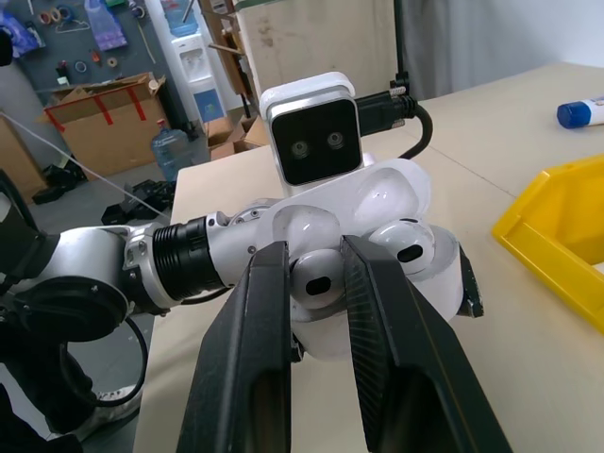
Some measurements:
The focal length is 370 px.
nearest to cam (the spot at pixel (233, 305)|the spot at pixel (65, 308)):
The spot at pixel (233, 305)
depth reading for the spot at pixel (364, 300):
73 mm
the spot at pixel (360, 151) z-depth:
194 mm
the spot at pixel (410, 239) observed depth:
105 mm
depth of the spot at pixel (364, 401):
72 mm
